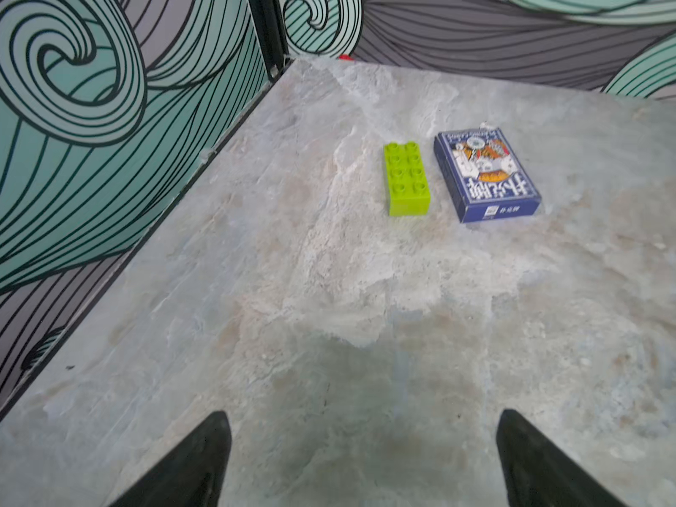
Query: teleop here, will the green brick fit between the pads at 4.8 centimeters open? Reply YES or NO.
Result: YES
Query: Between the blue card deck at (486, 173) and the green brick at (406, 178), how far is it? Round it.
Result: Approximately 7 centimeters
